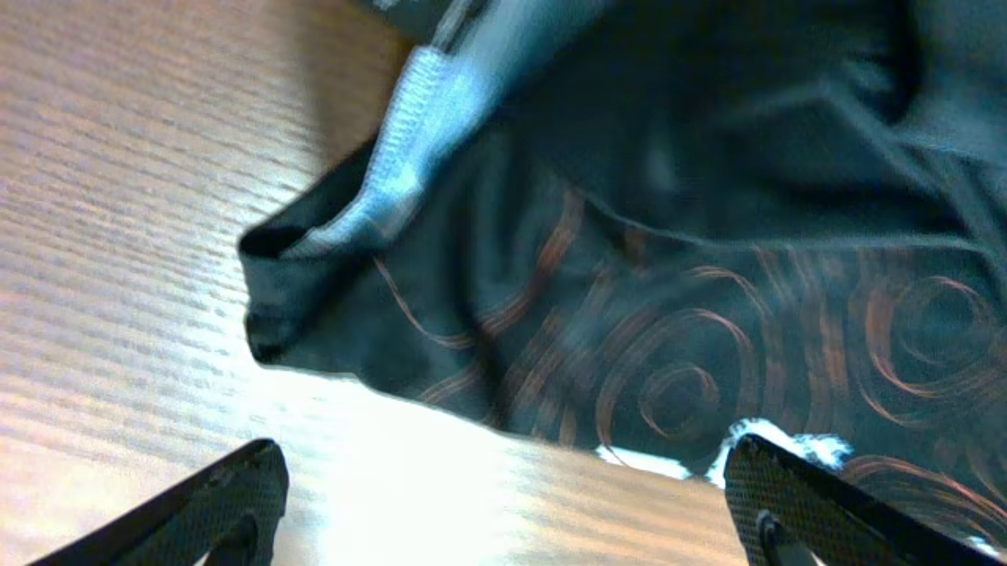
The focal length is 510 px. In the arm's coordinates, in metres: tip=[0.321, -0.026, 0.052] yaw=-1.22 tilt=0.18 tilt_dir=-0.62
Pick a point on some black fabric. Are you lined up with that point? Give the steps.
Black fabric: pixel (697, 253)
Going straight down, the gripper lands at: (473, 326)
Offset right in the picture ≈ 0.068 m
Offset up in the picture ≈ 0.021 m
Picture right, in the arm's axes = (cos(yaw), sin(yaw)) = (cos(-1.22), sin(-1.22)) = (0.344, -0.939)
Picture up, in the arm's axes = (-sin(yaw), cos(yaw)) = (0.939, 0.344)
Move = offset right × picture right + offset up × picture up = 0.068 × (0.344, -0.939) + 0.021 × (0.939, 0.344) = (0.043, -0.057) m
Target = tip + move = (0.321, -0.026) + (0.043, -0.057) = (0.364, -0.083) m
Length of the move = √(0.043² + (-0.057)²) = 0.071 m
Lined up (within 0.02 m)? 0.071 ≥ 0.02, so no
